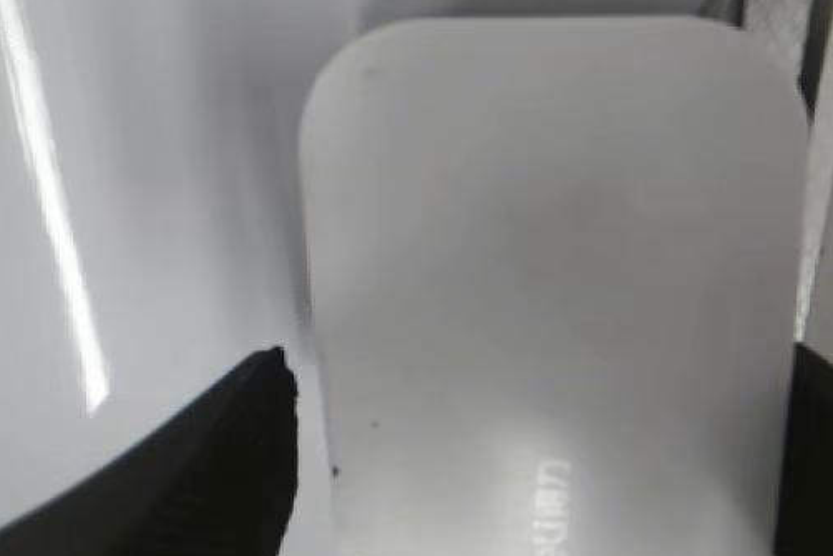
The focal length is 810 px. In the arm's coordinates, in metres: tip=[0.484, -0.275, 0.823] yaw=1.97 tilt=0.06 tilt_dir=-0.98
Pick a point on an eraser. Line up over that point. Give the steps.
Eraser: at (545, 309)
Spot straight below the gripper: (523, 399)
Gap right in the image ≈ 0.004 m
Gap up in the image ≈ 0.021 m
Image right, in the arm's axes = (cos(yaw), sin(yaw)) = (cos(1.97), sin(1.97)) = (-0.389, 0.921)
Image up, in the arm's axes = (-sin(yaw), cos(yaw)) = (-0.921, -0.389)
Move = gap right * image right + gap up * image up = 0.004 * (-0.389, 0.921) + 0.021 * (-0.921, -0.389) = (-0.021, -0.004) m
Target = tip + move = (0.484, -0.275) + (-0.021, -0.004) = (0.463, -0.279) m
Length of the move = sqrt((-0.021)^2 + (-0.004)^2) = 0.021 m
Lined up already (within 0.02 m)? 0.021 >= 0.02, so no
